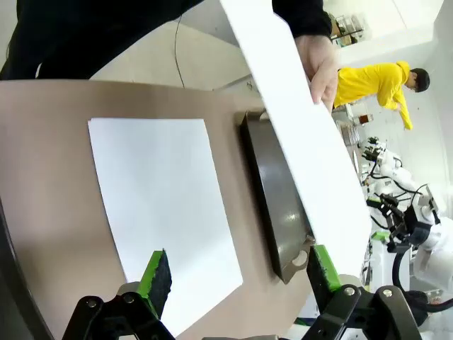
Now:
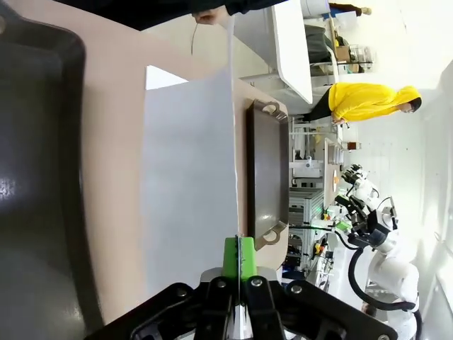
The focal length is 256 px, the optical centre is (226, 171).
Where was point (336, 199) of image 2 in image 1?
[366, 203]
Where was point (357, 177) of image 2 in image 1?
[378, 153]
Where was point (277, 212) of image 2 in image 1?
[301, 224]
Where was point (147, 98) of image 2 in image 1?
[98, 162]
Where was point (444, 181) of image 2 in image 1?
out of view
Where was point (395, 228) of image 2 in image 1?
[438, 222]
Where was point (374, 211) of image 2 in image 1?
[411, 207]
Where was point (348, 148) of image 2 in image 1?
[361, 122]
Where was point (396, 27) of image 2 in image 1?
out of view
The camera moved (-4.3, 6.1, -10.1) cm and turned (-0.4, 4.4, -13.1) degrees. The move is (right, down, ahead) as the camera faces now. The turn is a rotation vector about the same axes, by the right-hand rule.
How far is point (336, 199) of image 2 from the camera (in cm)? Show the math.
Same point in image 1: (366, 203)
Lens distortion: too large to triangulate
Estimated depth ≈ 65.1 cm
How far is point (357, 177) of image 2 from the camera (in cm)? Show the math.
Same point in image 1: (378, 153)
Lens distortion: too large to triangulate
Estimated depth ≈ 230.6 cm
